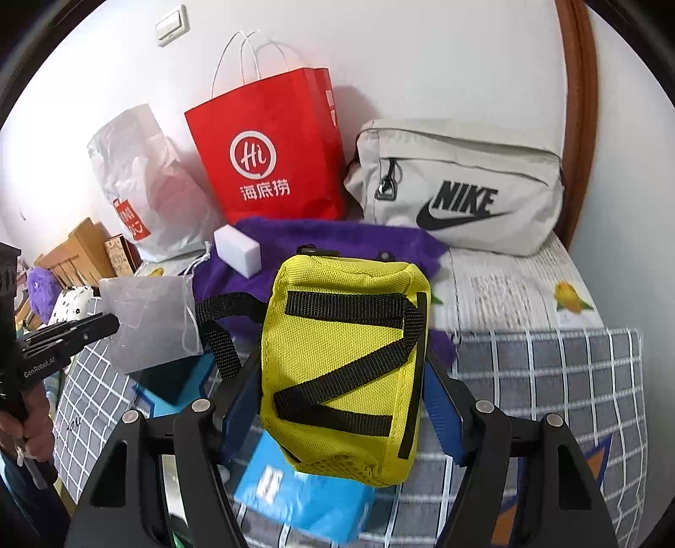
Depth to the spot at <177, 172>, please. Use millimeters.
392 millimeters.
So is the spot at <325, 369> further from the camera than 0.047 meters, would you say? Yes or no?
Yes.
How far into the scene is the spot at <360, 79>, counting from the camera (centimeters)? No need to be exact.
35 centimeters.
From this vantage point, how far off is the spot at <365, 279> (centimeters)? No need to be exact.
10 centimeters.
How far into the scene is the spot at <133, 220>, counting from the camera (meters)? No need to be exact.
0.36 meters.
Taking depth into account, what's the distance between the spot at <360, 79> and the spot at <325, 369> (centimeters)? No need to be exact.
47 centimeters.
